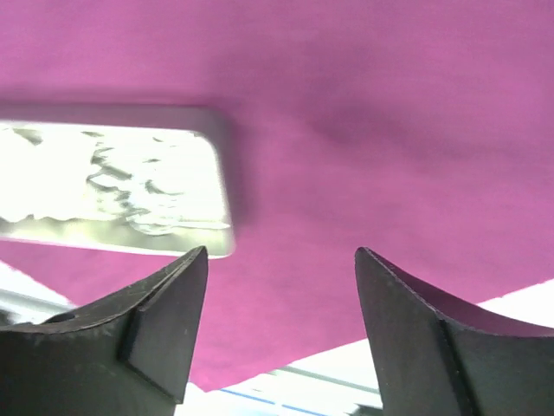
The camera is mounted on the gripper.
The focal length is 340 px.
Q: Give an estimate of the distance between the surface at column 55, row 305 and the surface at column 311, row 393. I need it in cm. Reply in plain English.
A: Measured in 3D, the distance from the surface at column 55, row 305 to the surface at column 311, row 393 is 29.3 cm.
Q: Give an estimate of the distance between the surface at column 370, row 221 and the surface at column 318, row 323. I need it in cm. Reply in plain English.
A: Measured in 3D, the distance from the surface at column 370, row 221 to the surface at column 318, row 323 is 12.2 cm.
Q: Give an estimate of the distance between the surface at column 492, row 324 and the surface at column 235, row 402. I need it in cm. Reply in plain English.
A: Measured in 3D, the distance from the surface at column 492, row 324 to the surface at column 235, row 402 is 44.0 cm.
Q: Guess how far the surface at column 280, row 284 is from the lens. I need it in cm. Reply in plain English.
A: Seen from the camera, the surface at column 280, row 284 lies at a depth of 26.8 cm.
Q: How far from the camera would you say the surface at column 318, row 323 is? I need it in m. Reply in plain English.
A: The surface at column 318, row 323 appears at a camera distance of 0.293 m.
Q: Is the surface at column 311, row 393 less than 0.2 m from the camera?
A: No
